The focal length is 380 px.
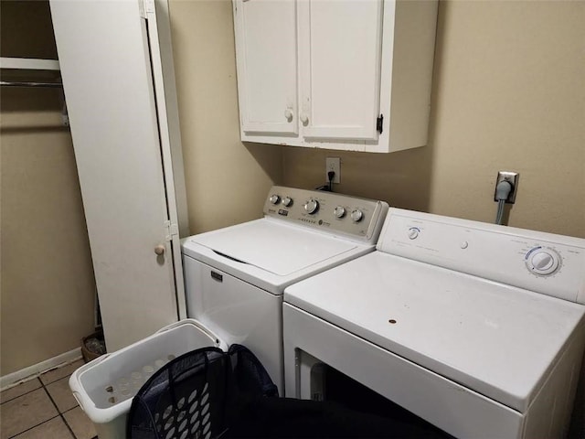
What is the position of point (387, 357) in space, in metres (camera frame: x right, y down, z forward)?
(0.23, 0.33, 0.91)

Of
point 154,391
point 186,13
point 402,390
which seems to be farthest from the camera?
point 186,13

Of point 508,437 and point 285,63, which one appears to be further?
point 285,63

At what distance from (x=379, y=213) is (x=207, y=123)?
909mm

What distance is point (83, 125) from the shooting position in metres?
1.49

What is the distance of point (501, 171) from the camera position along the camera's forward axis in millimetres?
1397

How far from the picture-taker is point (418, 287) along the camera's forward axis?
1.17m

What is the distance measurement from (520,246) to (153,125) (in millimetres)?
1329

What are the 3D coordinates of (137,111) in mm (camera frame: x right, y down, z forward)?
(-579, -405, 1416)

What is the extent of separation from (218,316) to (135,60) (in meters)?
1.00

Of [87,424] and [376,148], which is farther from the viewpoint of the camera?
[87,424]

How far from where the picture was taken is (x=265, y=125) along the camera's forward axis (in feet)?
5.71

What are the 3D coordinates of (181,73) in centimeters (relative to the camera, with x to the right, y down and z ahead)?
(-49, -64, 167)

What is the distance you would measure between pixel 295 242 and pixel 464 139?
781 millimetres

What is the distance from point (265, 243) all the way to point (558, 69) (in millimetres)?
1195

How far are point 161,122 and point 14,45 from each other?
91 cm

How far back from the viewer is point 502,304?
3.47 feet

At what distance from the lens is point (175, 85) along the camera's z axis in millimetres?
1646

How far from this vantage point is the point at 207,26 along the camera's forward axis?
1715 millimetres

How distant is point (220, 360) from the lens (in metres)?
1.28

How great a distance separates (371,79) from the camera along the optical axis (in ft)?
4.30

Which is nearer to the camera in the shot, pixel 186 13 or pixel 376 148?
pixel 376 148

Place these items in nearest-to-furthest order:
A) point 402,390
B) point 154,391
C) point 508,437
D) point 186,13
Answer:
1. point 508,437
2. point 402,390
3. point 154,391
4. point 186,13
